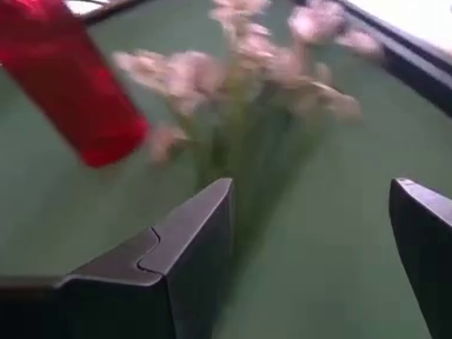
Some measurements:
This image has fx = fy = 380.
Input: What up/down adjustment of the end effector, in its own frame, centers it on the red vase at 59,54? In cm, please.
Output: Up by 2.2 cm
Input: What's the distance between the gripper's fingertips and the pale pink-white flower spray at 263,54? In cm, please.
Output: Around 13.8 cm
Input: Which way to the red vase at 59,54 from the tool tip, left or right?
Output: Left
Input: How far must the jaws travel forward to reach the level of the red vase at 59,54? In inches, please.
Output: Around 4.7 in
